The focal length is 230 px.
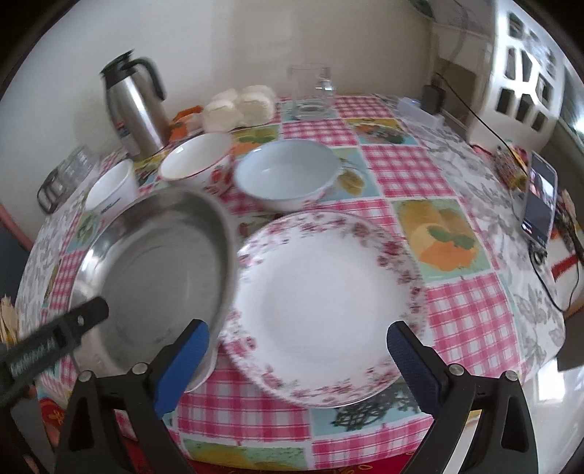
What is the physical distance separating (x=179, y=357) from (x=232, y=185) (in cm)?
27.4

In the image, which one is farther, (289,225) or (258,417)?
(289,225)

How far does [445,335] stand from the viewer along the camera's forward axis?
0.562 ft

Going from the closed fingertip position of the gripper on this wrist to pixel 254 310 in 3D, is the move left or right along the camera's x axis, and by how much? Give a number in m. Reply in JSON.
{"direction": "left", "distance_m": 0.039}

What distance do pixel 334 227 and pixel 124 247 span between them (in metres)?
0.248

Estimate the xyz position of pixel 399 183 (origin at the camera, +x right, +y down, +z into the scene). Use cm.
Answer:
(14.5, -10.3, 27.9)

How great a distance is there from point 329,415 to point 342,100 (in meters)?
0.597

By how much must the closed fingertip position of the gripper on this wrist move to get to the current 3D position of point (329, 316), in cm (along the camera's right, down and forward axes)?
(2.9, 1.8, 6.8)

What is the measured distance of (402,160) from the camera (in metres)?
0.304

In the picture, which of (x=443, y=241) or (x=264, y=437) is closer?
(x=264, y=437)

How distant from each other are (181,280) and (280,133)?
308 millimetres

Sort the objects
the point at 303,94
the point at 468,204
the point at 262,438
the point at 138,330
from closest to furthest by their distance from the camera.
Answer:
the point at 262,438 < the point at 138,330 < the point at 468,204 < the point at 303,94

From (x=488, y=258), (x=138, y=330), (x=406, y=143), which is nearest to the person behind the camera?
(x=138, y=330)

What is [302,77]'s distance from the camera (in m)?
0.321

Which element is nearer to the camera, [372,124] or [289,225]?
[289,225]

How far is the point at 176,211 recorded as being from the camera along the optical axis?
0.710 feet

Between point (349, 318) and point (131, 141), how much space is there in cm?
55.2

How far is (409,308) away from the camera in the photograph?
17.6 centimetres

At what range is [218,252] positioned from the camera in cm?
18.7

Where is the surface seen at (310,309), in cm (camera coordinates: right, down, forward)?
(1.3, 4.8, 20.1)

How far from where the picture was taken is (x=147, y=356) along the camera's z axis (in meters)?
0.154

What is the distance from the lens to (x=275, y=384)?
0.497 feet

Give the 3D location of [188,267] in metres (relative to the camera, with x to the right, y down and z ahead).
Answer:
(-0.104, 0.010, 0.200)

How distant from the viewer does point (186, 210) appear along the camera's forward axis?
0.702ft

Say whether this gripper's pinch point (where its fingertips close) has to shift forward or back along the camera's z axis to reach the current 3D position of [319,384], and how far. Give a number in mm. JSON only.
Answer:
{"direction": "forward", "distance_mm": 28}

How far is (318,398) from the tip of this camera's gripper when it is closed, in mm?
72

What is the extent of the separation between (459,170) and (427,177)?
0.089 m
